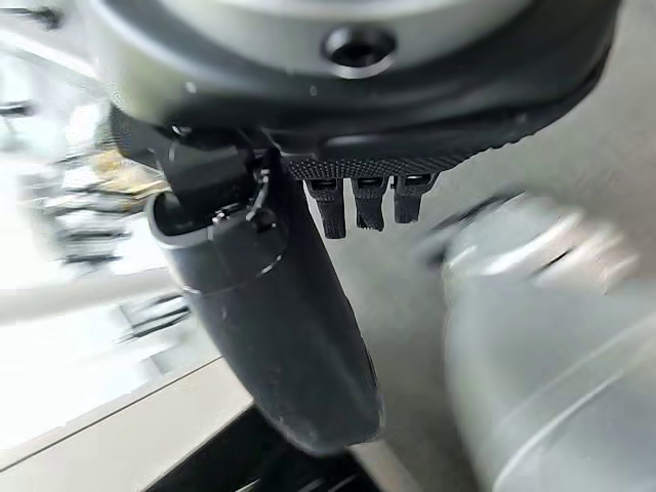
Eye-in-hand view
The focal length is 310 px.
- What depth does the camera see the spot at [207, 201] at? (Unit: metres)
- roughly 0.066m
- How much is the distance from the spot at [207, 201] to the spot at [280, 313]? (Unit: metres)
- roughly 0.029m
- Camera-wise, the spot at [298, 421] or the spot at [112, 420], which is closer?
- the spot at [298, 421]
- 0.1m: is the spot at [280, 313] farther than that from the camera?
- no
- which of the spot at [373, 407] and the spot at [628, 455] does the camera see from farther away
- the spot at [628, 455]
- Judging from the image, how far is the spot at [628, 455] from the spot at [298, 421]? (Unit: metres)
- roughly 0.165m
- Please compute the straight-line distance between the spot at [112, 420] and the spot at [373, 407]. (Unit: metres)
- roughly 0.437m
